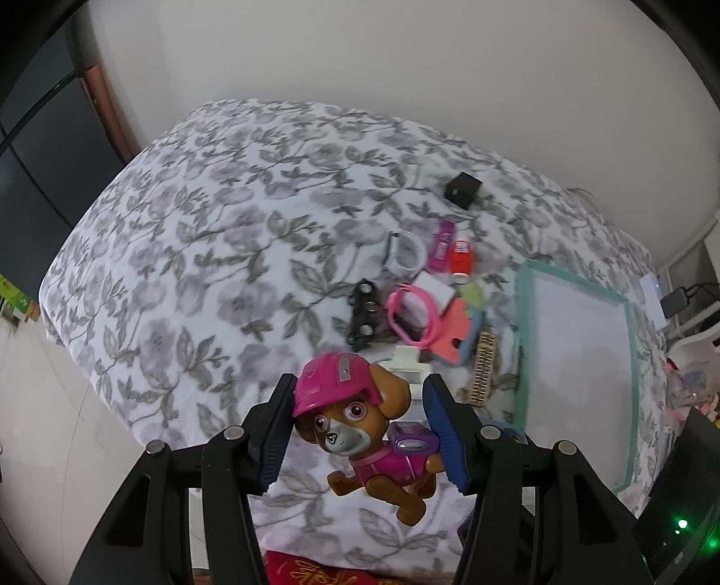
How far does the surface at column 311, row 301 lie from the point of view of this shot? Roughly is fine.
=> ~0.31 meters
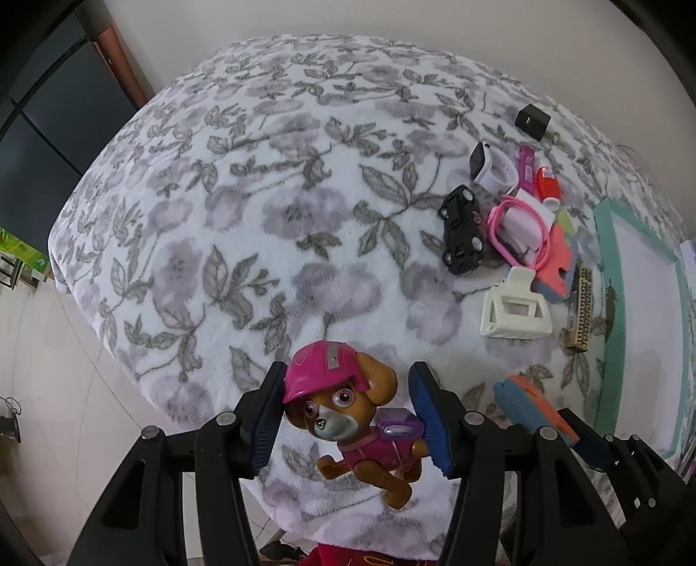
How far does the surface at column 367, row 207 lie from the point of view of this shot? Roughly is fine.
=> ~0.22 meters
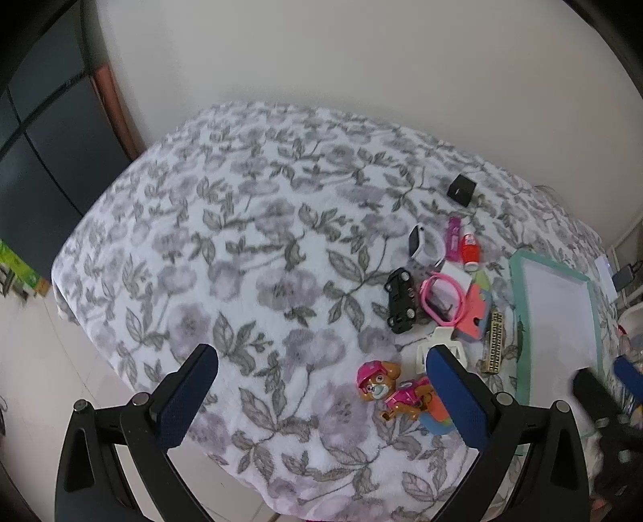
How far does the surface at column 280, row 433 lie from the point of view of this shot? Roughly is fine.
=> ~0.21 meters
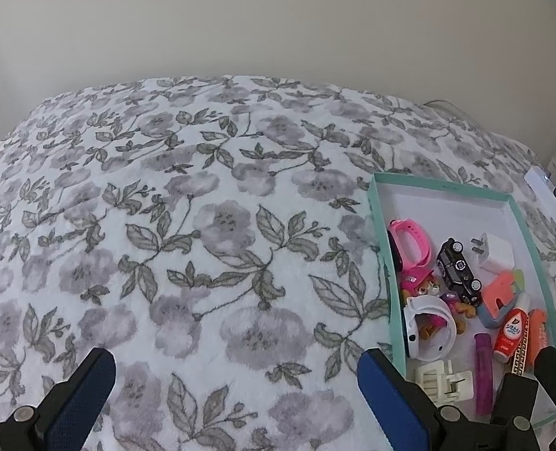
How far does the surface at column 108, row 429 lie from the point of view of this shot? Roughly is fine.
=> ~0.18 meters
